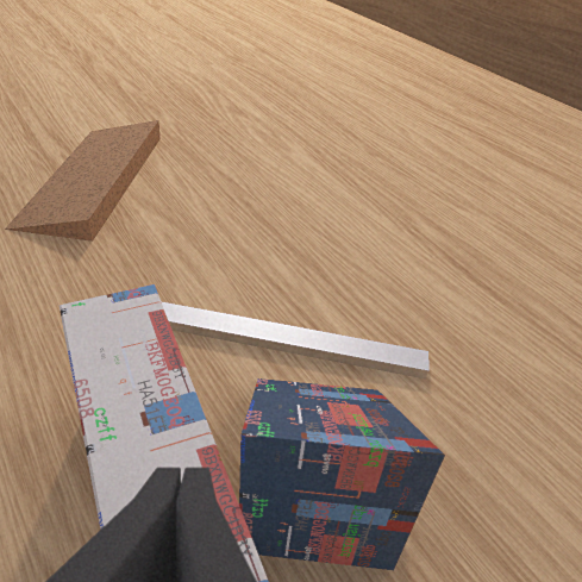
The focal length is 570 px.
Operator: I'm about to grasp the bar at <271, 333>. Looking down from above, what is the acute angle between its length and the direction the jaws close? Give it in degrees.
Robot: 14
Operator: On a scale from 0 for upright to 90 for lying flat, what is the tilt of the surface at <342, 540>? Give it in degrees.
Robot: 0
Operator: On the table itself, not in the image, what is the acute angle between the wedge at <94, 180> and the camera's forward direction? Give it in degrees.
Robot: 4
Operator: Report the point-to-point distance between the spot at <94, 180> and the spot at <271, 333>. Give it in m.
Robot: 0.169
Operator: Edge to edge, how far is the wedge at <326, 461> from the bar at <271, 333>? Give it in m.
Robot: 0.012
